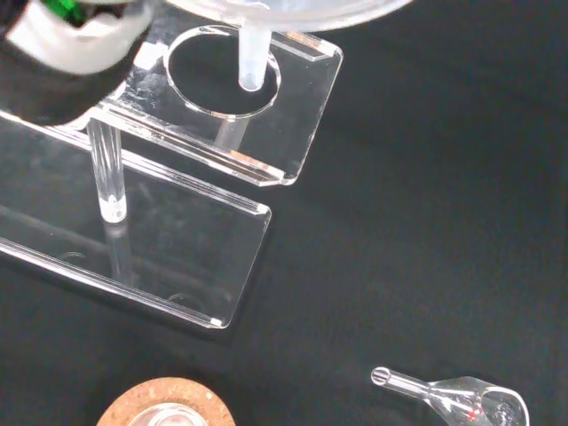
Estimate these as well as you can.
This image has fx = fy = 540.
Query: Which is nearer to us in this shot, the point at (380,74) or the point at (65,190)?
a. the point at (65,190)
b. the point at (380,74)
Result: a
Query: Which is the closer of the two, the point at (21,274) or the point at (452,67)?
a. the point at (452,67)
b. the point at (21,274)
Result: b
Query: Distance, the point at (380,74) to the point at (429,329)?
a. 229 mm
b. 343 mm
c. 514 mm
Result: a
Query: Give me the range from the camera to the point at (429,329).
a. 715 mm
b. 382 mm
c. 205 mm
Result: b
Query: If I'm looking through this camera, how far away is the point at (132,305)?
a. 346 mm
b. 650 mm
Result: a
Query: What's the z-distance of the point at (223,302) from the camera?
a. 359 mm
b. 1547 mm
c. 3209 mm
d. 746 mm
Result: a
